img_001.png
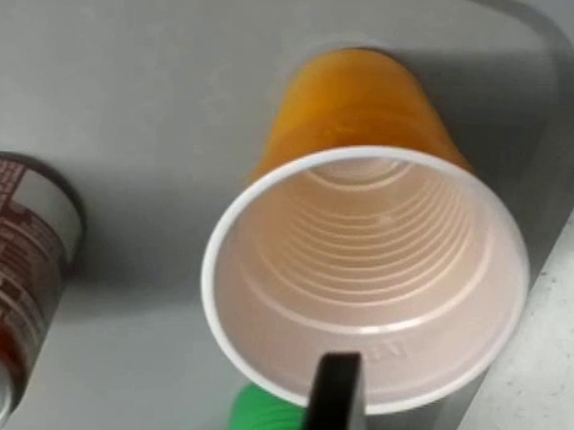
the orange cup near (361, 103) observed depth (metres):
0.277
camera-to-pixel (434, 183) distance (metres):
0.330
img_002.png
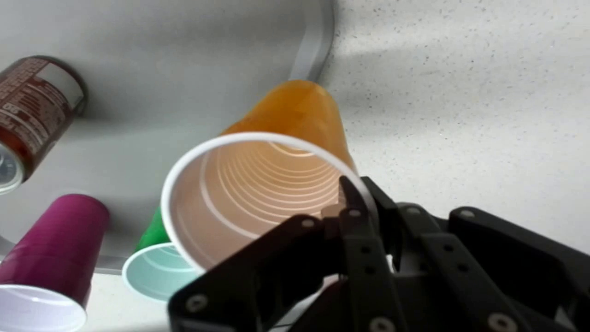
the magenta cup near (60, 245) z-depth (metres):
0.309
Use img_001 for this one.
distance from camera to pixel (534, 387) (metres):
0.431
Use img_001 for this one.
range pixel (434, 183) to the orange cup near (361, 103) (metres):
0.066
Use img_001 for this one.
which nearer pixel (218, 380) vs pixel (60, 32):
pixel (60, 32)
